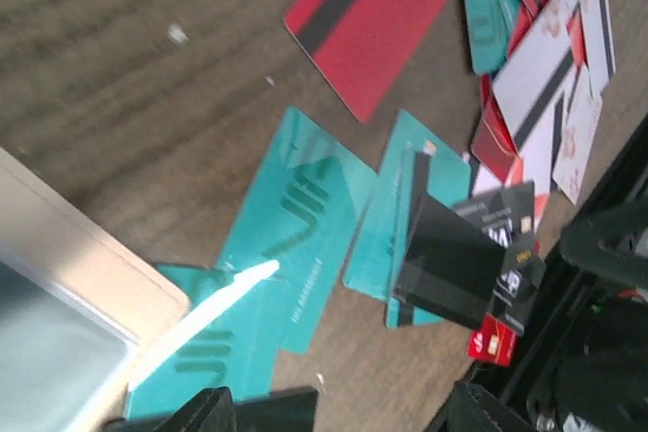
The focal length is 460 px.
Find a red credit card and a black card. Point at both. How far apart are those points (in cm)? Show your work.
Red credit card: at (362, 17), depth ≈ 19.1 cm
Black card: at (451, 264), depth ≈ 25.0 cm
Gap across the image ≈ 11.7 cm
Depth gap = 25.0 - 19.1 = 5.9 cm
Total distance = sqrt(gap across the image^2 + depth gap^2) = sqrt(11.7^2 + 5.9^2) = 13.1 cm
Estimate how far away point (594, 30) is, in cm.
32.4
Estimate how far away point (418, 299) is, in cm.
23.5
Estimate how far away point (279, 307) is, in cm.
18.2
